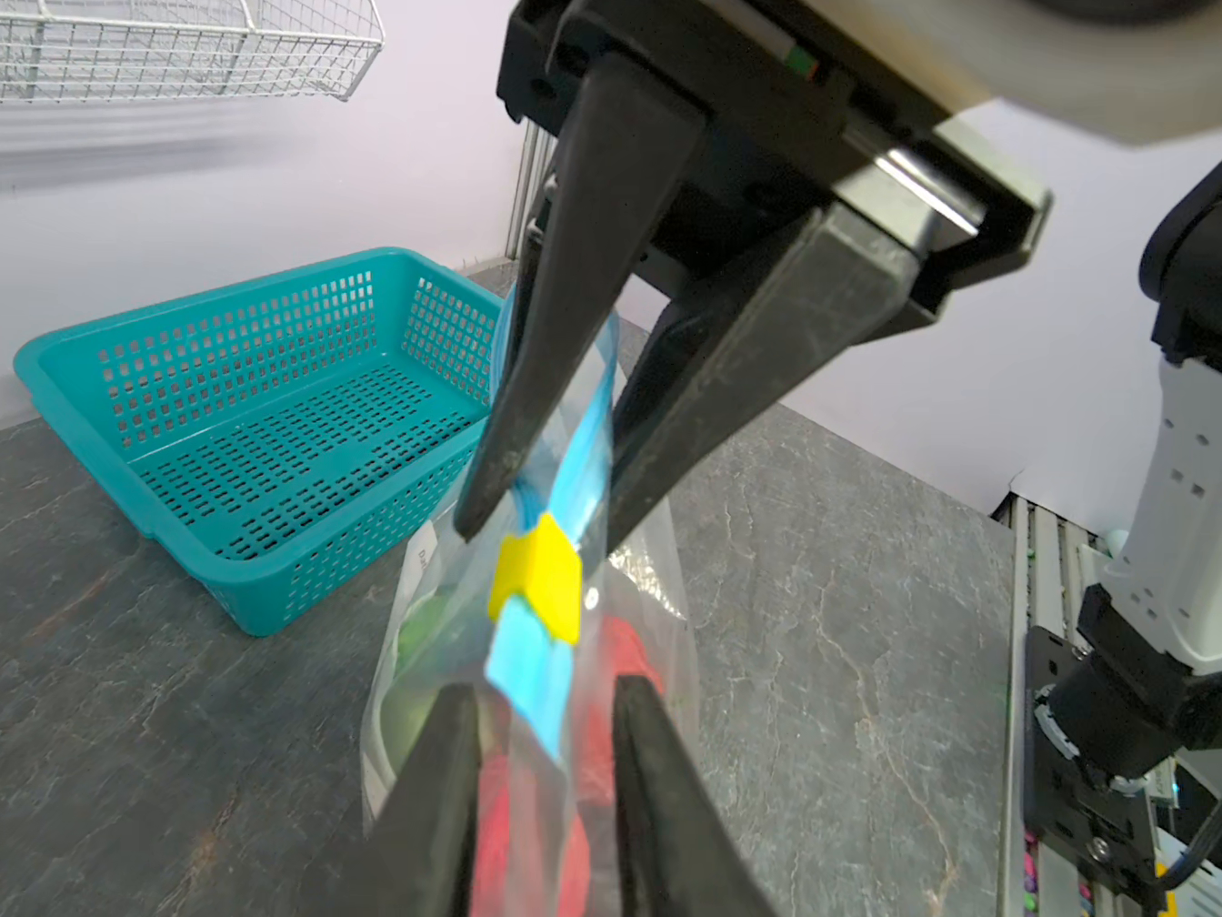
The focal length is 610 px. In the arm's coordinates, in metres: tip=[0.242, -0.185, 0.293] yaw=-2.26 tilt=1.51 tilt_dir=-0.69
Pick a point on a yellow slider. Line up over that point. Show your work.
Yellow slider: pixel (538, 578)
Going straight down, the gripper lands: below the picture
Offset right in the picture: about -0.002 m
Offset up in the picture: about 0.006 m
Picture right, in the arm's axes = (cos(yaw), sin(yaw)) = (cos(-2.26), sin(-2.26)) = (-0.636, -0.772)
Picture up, in the arm's axes = (-sin(yaw), cos(yaw)) = (0.772, -0.636)
Move = offset right * picture right + offset up * picture up = -0.002 * (-0.636, -0.772) + 0.006 * (0.772, -0.636) = (0.006, -0.002) m
Target = tip + move = (0.242, -0.185) + (0.006, -0.002) = (0.248, -0.187) m
Length of the move = sqrt(0.006^2 + (-0.002)^2) = 0.006 m
Lined up before the move (within 0.02 m)? 0.006 < 0.02, so yes
